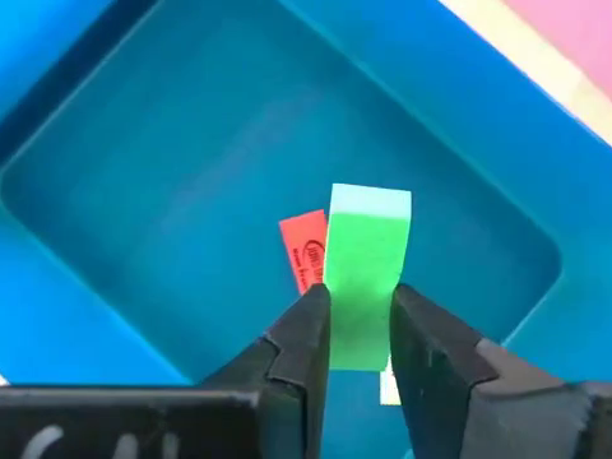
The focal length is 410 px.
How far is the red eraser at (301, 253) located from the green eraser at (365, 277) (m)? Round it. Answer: Approximately 0.10 metres.
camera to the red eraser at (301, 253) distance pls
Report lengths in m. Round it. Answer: Approximately 0.19 metres.
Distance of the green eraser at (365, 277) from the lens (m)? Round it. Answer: Approximately 0.09 metres.
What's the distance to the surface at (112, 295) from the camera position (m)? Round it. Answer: Approximately 0.20 metres.
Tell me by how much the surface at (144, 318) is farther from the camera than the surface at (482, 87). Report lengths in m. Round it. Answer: Approximately 0.05 metres.
